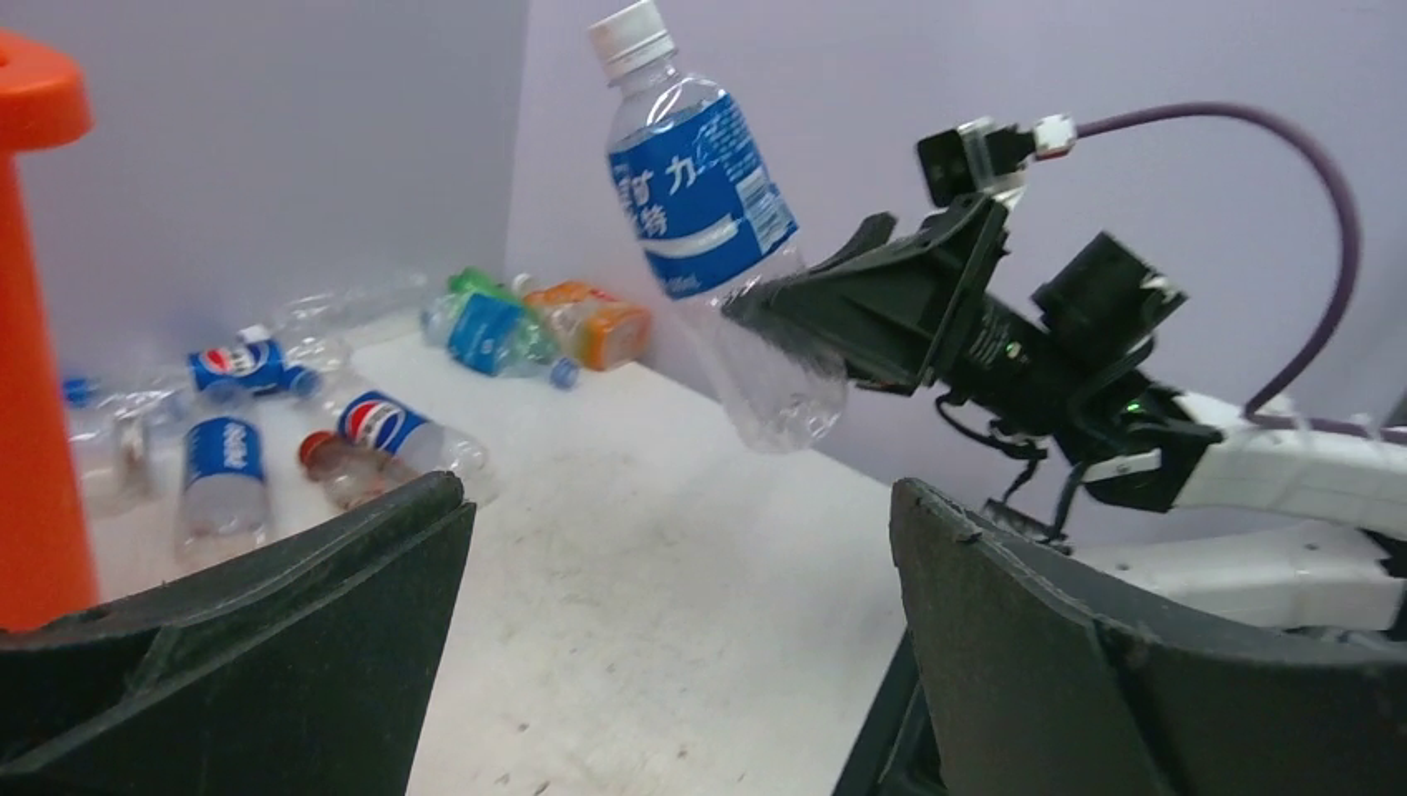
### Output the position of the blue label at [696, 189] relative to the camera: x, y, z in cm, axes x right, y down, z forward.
(-0.2, -9.0, 29.9)

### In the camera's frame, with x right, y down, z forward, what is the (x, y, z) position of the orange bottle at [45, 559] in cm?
(-26.8, 6.3, 29.0)

